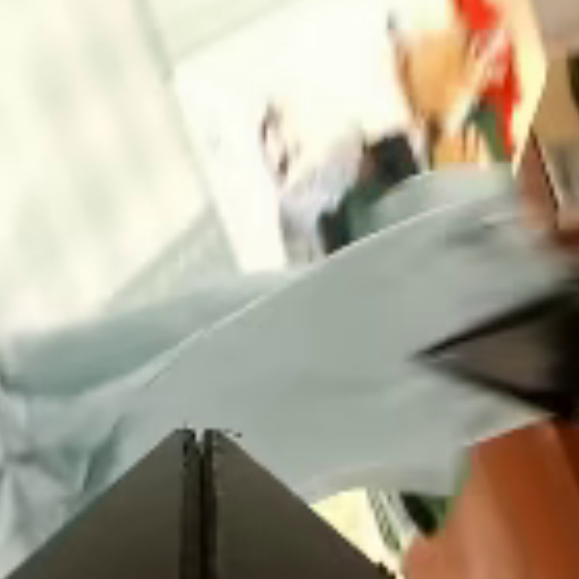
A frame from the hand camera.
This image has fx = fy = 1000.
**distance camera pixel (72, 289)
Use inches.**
about 24.4 inches

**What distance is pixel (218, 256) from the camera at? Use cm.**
about 80.1 centimeters

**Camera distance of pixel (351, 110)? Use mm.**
about 1093 millimeters

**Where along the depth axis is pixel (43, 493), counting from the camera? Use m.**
about 0.559 meters

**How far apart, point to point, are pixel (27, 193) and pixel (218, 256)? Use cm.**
about 23.2 centimeters

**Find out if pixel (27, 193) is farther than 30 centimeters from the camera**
yes

